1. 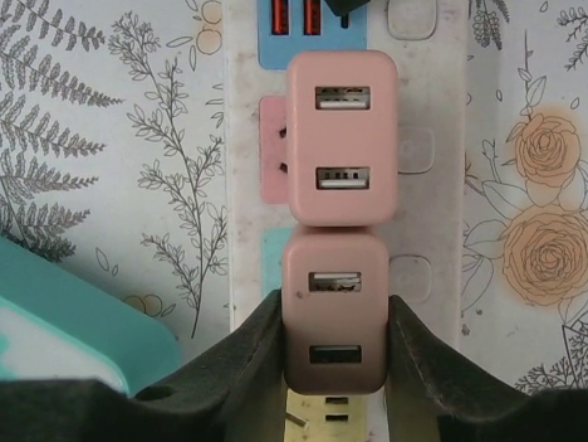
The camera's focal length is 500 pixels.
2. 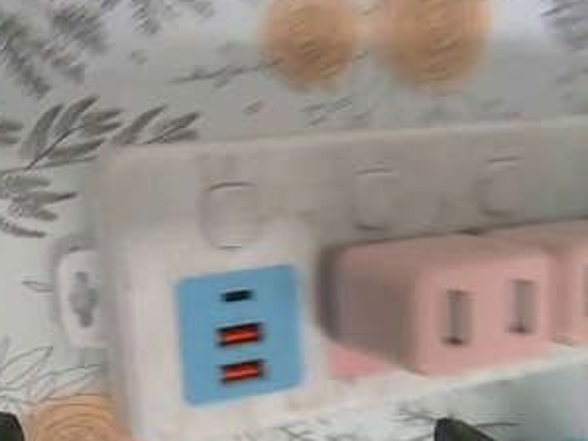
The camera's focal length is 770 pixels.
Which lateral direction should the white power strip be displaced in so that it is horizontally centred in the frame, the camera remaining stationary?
right
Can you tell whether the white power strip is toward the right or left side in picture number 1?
right
